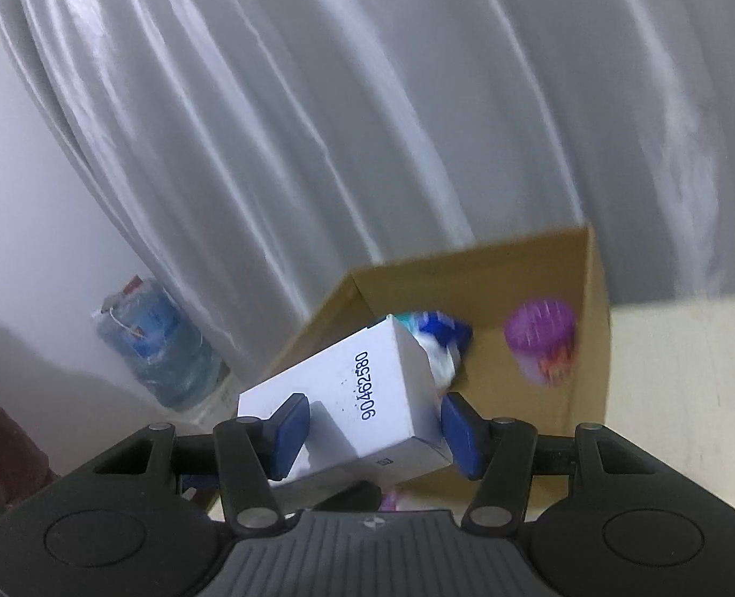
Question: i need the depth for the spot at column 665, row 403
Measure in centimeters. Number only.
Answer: 25

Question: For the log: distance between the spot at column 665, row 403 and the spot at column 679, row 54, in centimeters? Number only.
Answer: 36

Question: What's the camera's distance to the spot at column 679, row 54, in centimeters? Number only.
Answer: 27

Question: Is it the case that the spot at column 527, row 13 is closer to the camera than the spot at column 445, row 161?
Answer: Yes.

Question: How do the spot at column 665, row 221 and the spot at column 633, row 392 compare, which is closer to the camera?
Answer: spot at column 633, row 392

